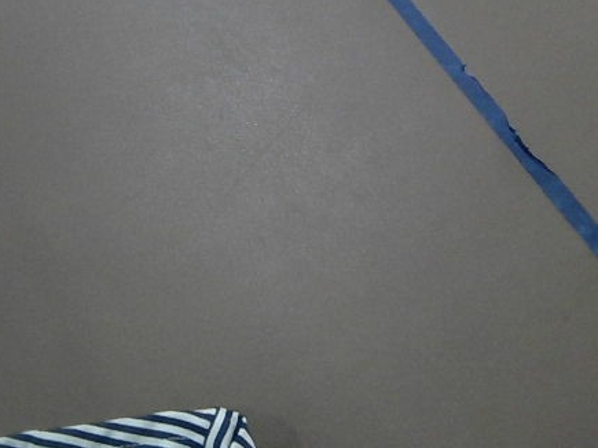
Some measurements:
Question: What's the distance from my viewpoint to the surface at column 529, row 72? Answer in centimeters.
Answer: 32cm from the camera.

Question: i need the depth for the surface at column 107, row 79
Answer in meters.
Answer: I'd estimate 0.33m.

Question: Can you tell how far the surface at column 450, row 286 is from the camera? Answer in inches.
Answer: That's 11in.

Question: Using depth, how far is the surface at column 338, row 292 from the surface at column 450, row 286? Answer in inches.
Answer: I'd say 2in.

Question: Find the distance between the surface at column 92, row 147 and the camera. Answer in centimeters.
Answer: The camera is 32cm from the surface at column 92, row 147.

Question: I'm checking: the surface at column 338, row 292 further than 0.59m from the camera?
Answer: no

